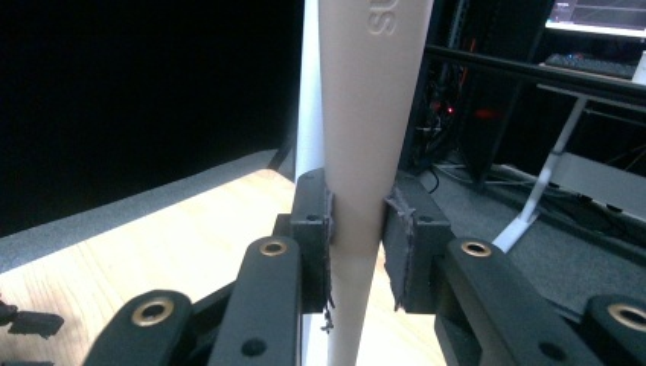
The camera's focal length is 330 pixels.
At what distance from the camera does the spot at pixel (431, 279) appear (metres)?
Depth: 0.077 metres.
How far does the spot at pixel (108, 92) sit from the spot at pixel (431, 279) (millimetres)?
Roughly 1339 millimetres.
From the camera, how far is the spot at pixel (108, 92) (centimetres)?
Maybe 112.9 centimetres.
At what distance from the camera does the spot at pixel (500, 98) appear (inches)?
The depth is 58.1 inches.
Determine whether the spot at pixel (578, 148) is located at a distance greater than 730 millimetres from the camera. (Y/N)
Y.
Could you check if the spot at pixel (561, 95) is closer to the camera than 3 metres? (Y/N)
Y.
